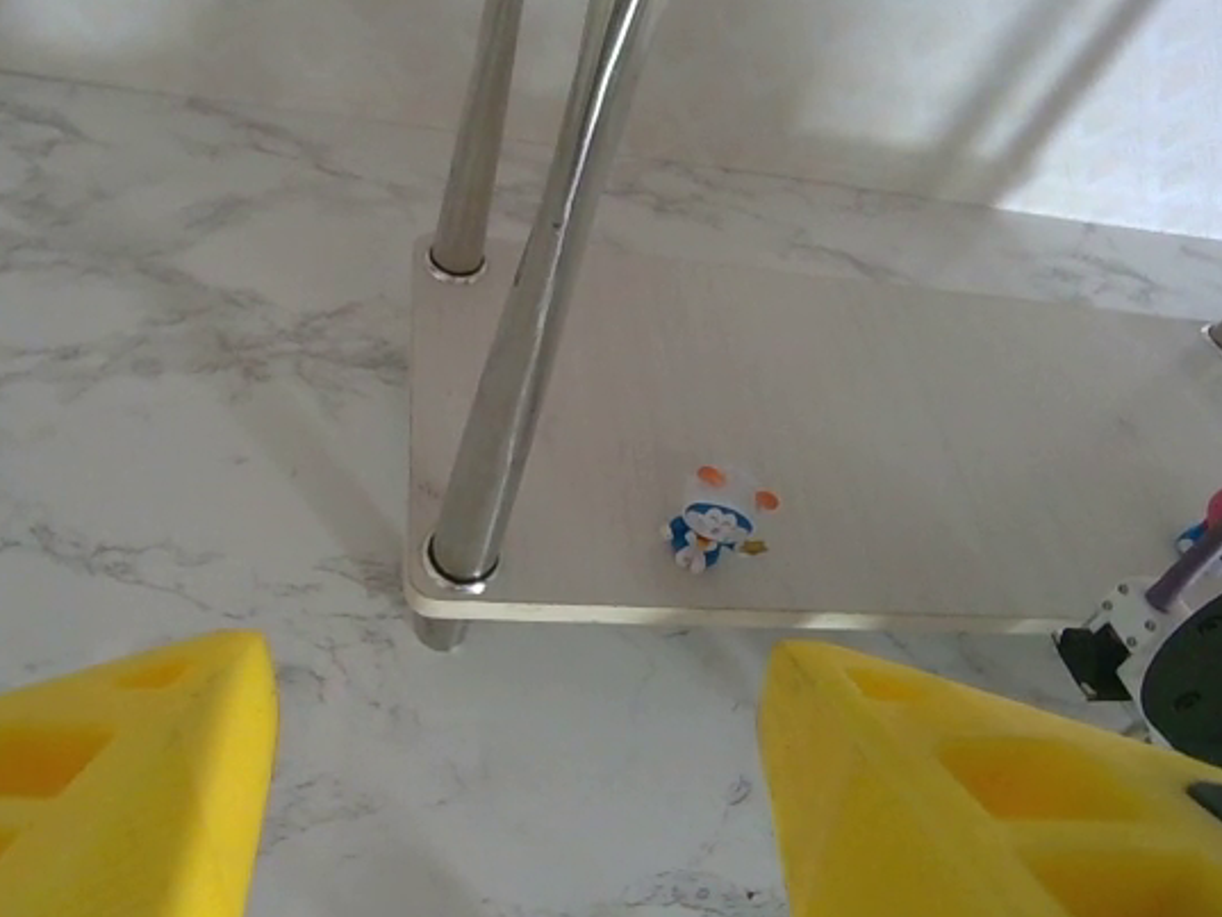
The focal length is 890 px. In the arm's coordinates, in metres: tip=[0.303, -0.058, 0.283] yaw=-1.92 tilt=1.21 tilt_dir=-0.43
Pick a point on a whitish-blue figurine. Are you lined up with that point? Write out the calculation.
Whitish-blue figurine: at (711, 529)
Going straight down, the gripper lands: below the picture
Error right in the picture ≈ 0.109 m
Error up in the picture ≈ 0.141 m
Picture right, in the arm's axes = (cos(yaw), sin(yaw)) = (cos(-1.92), sin(-1.92)) = (-0.342, -0.940)
Picture up, in the arm's axes = (-sin(yaw), cos(yaw)) = (0.940, -0.342)
Move = error right × picture right + error up × picture up = 0.109 × (-0.342, -0.940) + 0.141 × (0.940, -0.342) = (0.095, -0.151) m
New position = tip + move = (0.303, -0.058) + (0.095, -0.151) = (0.398, -0.209) m
Length of the move = √(0.095² + (-0.151)²) = 0.178 m
Lined up (within 0.02 m)? 0.178 ≥ 0.02, so no
